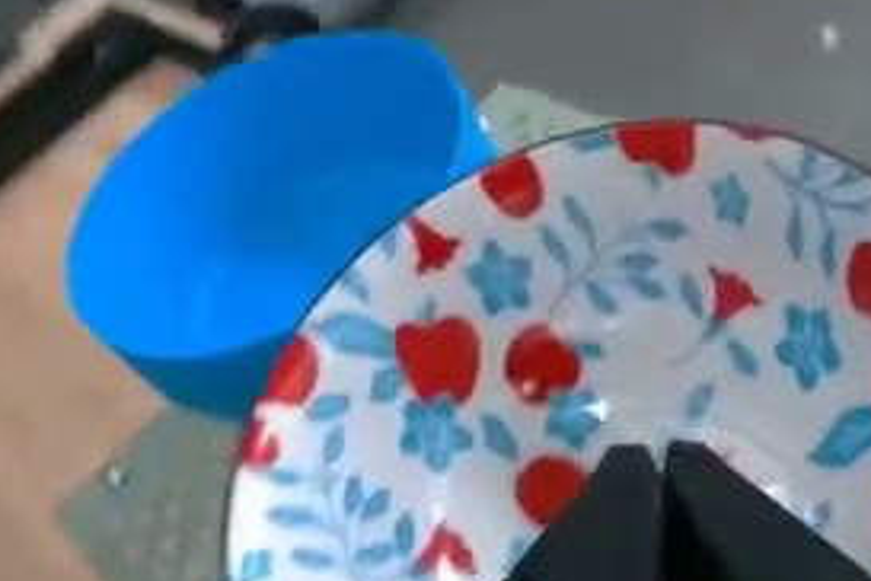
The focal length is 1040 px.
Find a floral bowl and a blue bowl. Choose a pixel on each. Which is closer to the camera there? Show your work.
Floral bowl: at (671, 279), depth ~ 19.6 cm
Blue bowl: at (327, 132), depth ~ 32.6 cm
Depths: 19.6 < 32.6
Closer to the camera: floral bowl
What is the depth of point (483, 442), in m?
0.200
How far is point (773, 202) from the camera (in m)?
0.178
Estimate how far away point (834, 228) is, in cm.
17.2
